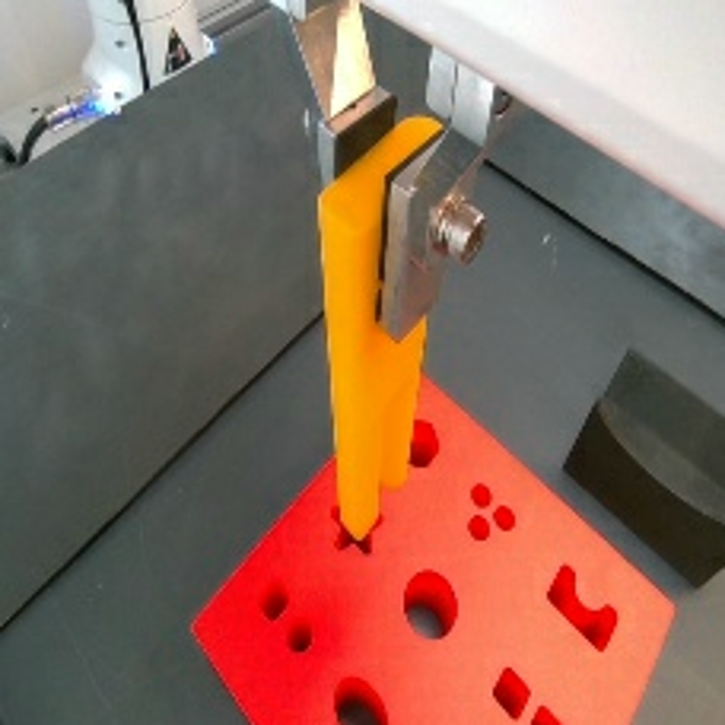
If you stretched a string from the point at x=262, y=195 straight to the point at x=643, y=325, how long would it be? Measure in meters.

0.398 meters.

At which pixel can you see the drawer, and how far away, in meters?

Drawer not visible.

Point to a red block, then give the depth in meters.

x=554, y=656, 0.315 meters

